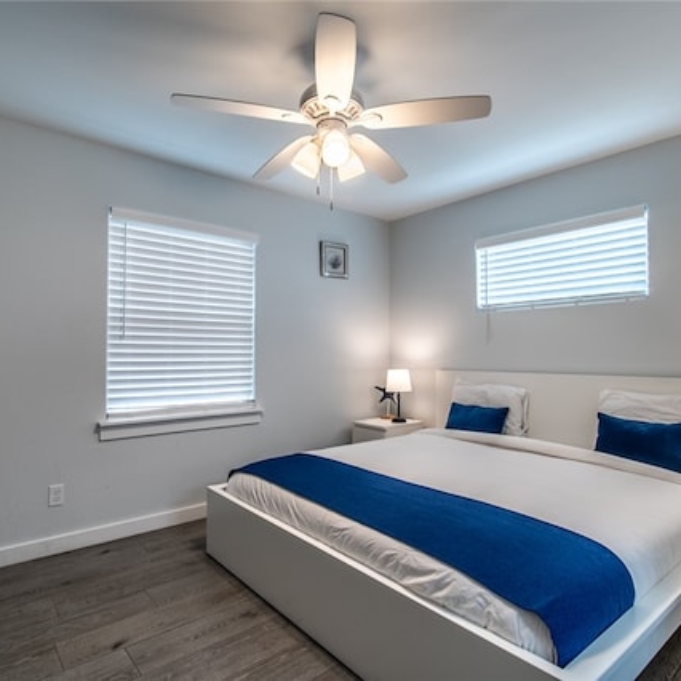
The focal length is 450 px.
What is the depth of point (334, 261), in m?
4.195
